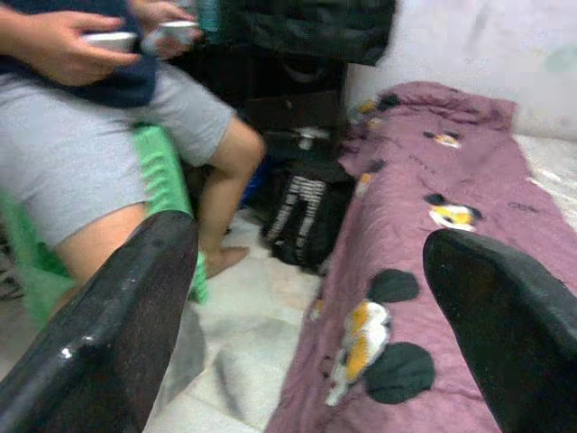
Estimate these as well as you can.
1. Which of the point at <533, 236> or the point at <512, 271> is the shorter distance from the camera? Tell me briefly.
The point at <512, 271> sits closer.
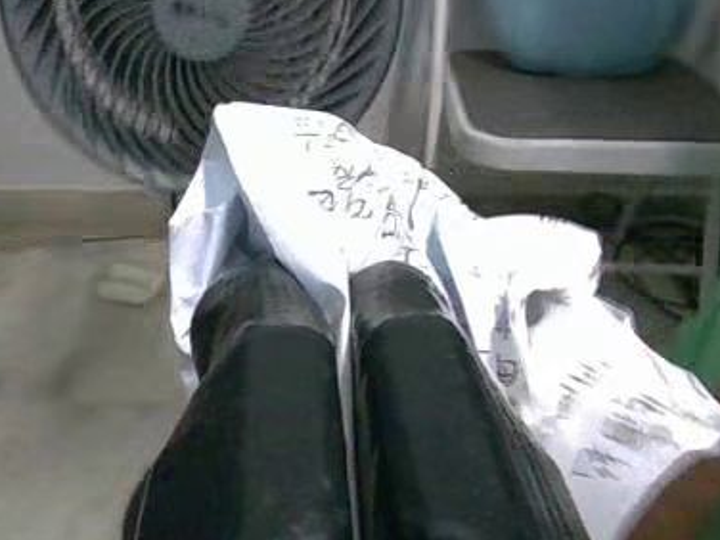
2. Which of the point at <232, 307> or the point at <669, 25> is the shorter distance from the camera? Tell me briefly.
The point at <232, 307> sits closer.
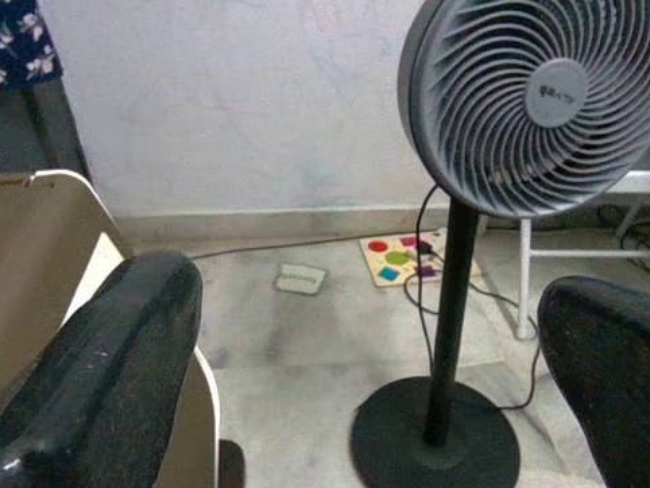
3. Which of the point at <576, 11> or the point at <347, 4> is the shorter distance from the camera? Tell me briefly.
The point at <576, 11> sits closer.
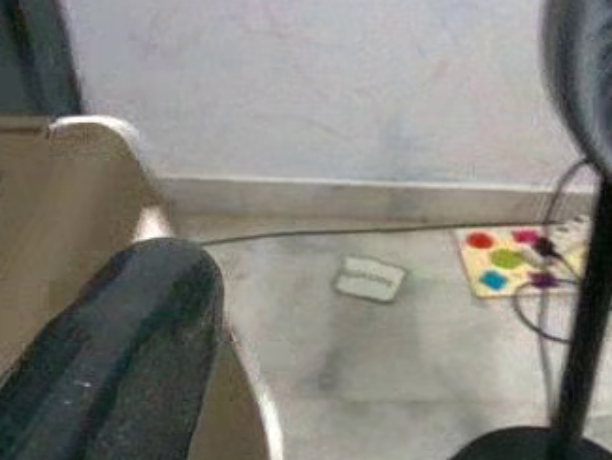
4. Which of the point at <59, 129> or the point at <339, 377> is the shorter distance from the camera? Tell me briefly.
The point at <59, 129> sits closer.
